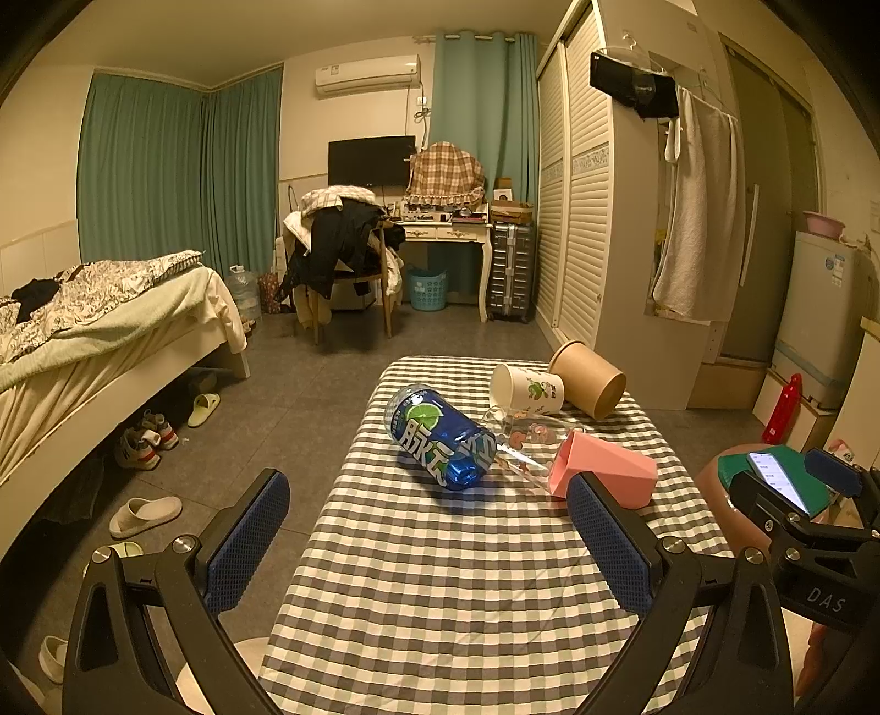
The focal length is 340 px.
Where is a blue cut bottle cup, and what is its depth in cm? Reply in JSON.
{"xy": [436, 435], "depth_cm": 29.9}
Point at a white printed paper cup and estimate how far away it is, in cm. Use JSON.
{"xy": [528, 389], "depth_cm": 39.3}
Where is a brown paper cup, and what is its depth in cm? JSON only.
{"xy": [588, 378], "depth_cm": 39.9}
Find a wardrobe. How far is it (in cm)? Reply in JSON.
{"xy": [583, 209], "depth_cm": 145.7}
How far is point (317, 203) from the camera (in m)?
1.48
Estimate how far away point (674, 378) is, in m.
1.27
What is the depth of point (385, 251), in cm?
187.1
